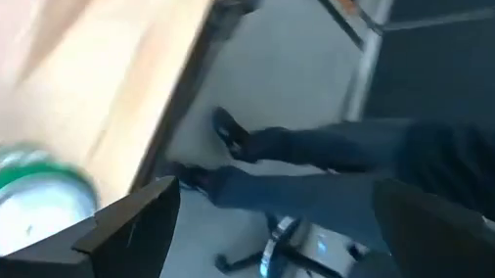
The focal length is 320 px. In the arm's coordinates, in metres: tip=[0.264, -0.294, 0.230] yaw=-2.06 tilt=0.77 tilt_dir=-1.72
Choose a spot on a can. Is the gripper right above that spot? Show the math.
Can: pixel (32, 197)
Where the gripper would land: (84, 136)
Gap right in the picture ≈ -0.057 m
Gap up in the picture ≈ -0.017 m
Picture right, in the arm's axes = (cos(yaw), sin(yaw)) = (cos(-2.06), sin(-2.06)) = (-0.470, -0.883)
Picture up, in the arm's axes = (-sin(yaw), cos(yaw)) = (0.883, -0.470)
Move = gap right · picture right + gap up · picture up = -0.057 · (-0.470, -0.883) + (-0.017) · (0.883, -0.470) = (0.012, 0.058) m
Target = tip + move = (0.264, -0.294) + (0.012, 0.058) = (0.276, -0.236) m
Length of the move = √(0.012² + 0.058²) = 0.059 m
Lined up (within 0.02 m)? 0.059 ≥ 0.02, so no
